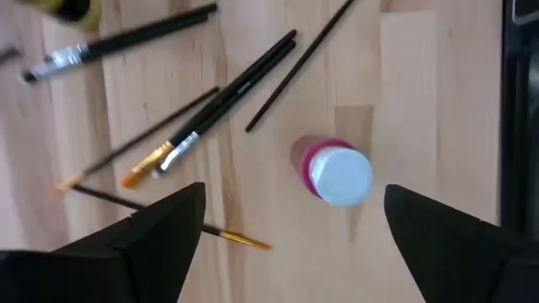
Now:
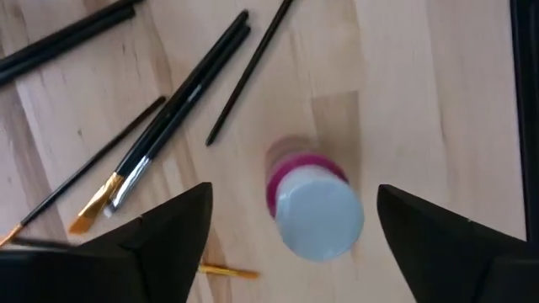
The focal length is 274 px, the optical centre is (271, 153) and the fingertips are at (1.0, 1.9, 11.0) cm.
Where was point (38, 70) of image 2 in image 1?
[122, 52]
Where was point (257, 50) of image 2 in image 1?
[298, 62]
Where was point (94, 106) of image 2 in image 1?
[161, 86]
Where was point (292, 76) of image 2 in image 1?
[323, 86]
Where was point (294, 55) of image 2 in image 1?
[326, 70]
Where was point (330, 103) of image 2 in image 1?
[350, 113]
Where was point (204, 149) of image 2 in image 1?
[243, 134]
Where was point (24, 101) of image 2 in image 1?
[106, 74]
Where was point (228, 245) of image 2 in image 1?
[248, 215]
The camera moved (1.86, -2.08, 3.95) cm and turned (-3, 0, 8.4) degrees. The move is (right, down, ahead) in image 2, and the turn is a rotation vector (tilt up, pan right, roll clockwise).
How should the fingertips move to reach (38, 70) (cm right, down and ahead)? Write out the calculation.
In image 1: (122, 52)
Lens distortion: small
With the camera's turn undone = (122, 52) rotated by (3, 0, -8.4) degrees = (105, 59)
Shift in x = 105 - 38 = 67 px
Pixels from centre = 105 - 271 = -166 px
Depth = (focal length * move right - pixels from centre * move ahead) / shift = (274 * 1.86 - (-166) * 3.95) / 67 = (509.64 - (-655.7)) / 67 = 1165.34 / 67 = 17.4 cm
Right of the camera ~ -15.0 cm
Down from the camera ~ -5.4 cm
From the fingertips = (right, down, depth) - fingertips = (-15.0, -5.4, 17.4) - (1.0, 1.9, 11.0) = (-16.0, -7.3, 6.4) cm
If I closed now, would that point be between the fingertips? no
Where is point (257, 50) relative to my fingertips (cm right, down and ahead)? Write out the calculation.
In image 1: (298, 62)
Lens distortion: small
With the camera's turn undone = (298, 62) rotated by (3, 0, -8.4) degrees = (284, 43)
Shift in x = 284 - 257 = 27 px
Pixels from centre = 284 - 271 = 13 px
Depth = (focal length * move right - pixels from centre * move ahead) / shift = (274 * 1.86 - 13 * 3.95) / 27 = (509.64 - 51.35) / 27 = 458.29 / 27 = 17.0 cm
Right of the camera = (x - centre x) * depth / focal length = (257 - 271) * 17.0 / 274 = -0.9 cm
Down from the camera = (y - centre y) * depth / focal length = (50 - 153) * 17.0 / 274 = -6.4 cm
From the fingertips = (right, down, depth) - fingertips = (-0.9, -6.4, 17.0) - (1.0, 1.9, 11.0) = (-1.9, -8.3, 6.0) cm
If I closed now, would that point be between the fingertips? no
